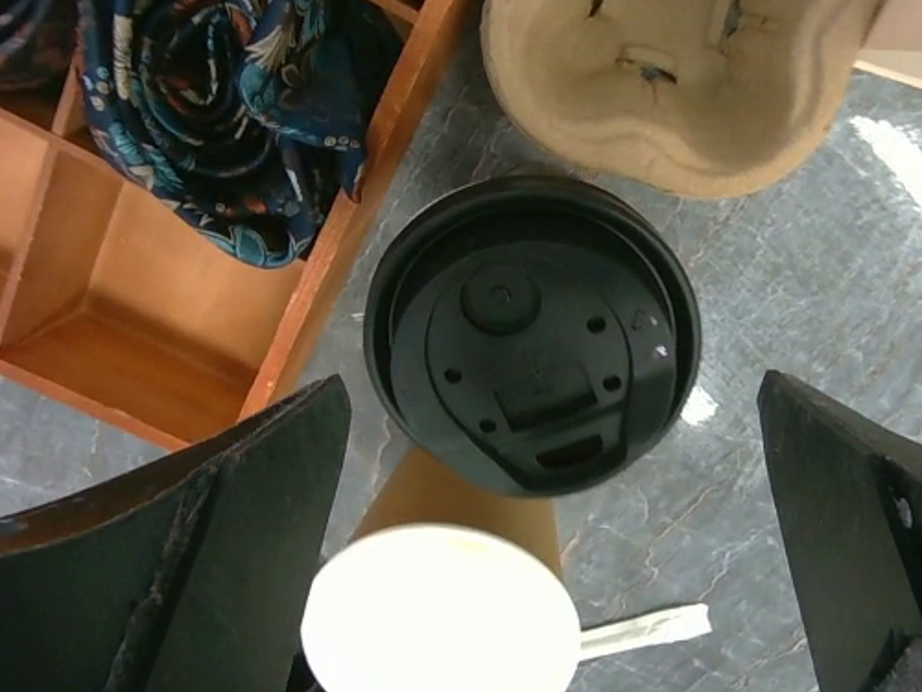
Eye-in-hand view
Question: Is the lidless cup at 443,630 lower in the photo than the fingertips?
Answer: yes

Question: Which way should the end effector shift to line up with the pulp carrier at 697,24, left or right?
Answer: right

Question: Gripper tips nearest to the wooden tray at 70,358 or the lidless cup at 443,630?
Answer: the lidless cup

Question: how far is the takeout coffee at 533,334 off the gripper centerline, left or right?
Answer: left 0.5 centimeters

